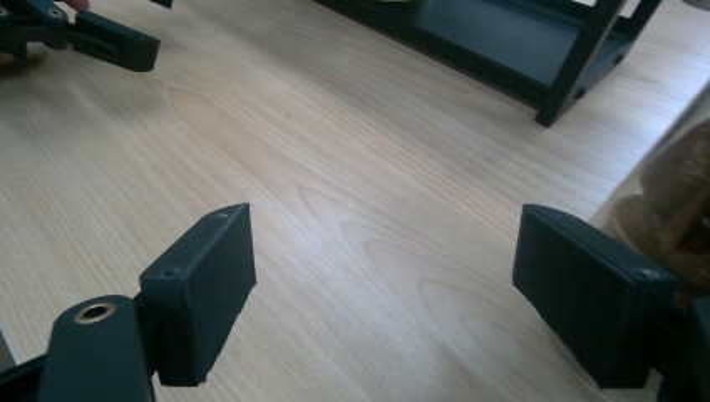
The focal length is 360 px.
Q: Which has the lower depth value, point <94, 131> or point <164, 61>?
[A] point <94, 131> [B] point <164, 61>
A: [A] point <94, 131>
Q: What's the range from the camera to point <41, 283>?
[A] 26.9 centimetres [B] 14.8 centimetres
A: [B] 14.8 centimetres
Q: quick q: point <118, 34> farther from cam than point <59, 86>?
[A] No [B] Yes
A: [A] No
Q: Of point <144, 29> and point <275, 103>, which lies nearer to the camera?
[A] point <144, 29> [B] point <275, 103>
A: [B] point <275, 103>
